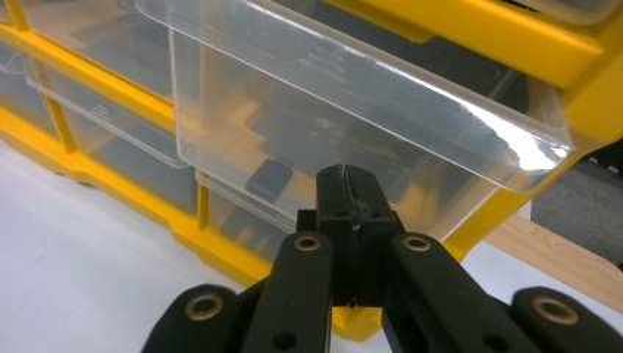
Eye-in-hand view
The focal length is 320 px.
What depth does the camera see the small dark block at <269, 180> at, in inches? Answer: 5.8 inches, roughly.
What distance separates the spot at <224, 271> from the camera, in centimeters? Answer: I'd say 23.1 centimeters.
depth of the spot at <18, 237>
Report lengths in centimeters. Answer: It's 21.7 centimeters away.
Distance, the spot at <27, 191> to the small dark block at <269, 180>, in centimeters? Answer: Just about 21.7 centimeters.
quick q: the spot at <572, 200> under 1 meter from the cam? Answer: no
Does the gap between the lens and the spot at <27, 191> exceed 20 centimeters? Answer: yes
